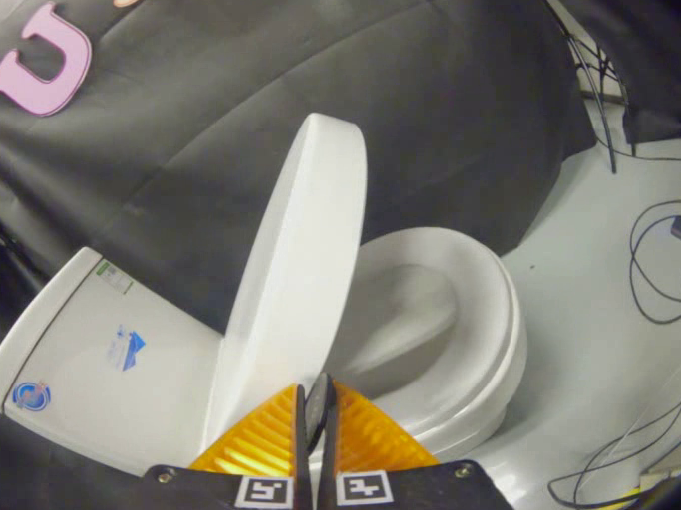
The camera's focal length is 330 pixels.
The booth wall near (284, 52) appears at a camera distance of 483 millimetres.
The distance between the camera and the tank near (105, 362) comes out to 321 millimetres.
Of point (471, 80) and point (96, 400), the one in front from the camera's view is point (96, 400).
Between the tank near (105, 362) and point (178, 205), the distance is 436 millimetres.
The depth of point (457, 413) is 228 millimetres.
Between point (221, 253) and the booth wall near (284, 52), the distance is 520 millimetres.
